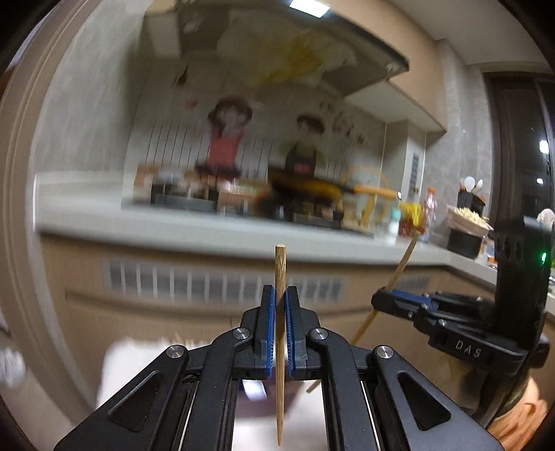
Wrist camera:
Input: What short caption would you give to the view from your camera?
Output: Black gripper in a kitchen
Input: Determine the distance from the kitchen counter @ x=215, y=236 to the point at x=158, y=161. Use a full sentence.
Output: The real-world distance between the kitchen counter @ x=215, y=236 and the point at x=158, y=161 is approximately 67.3 centimetres.
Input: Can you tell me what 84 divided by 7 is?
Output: 12
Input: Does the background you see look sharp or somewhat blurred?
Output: Somewhat blurred
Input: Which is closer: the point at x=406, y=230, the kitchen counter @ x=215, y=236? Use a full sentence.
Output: The point at x=406, y=230 and the kitchen counter @ x=215, y=236 differ in depth, and the closer of them is the kitchen counter @ x=215, y=236.
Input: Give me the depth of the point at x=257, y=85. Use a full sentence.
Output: The point at x=257, y=85 has a depth from the camera of 82.6 centimetres.
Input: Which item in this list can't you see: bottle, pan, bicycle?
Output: Bicycle
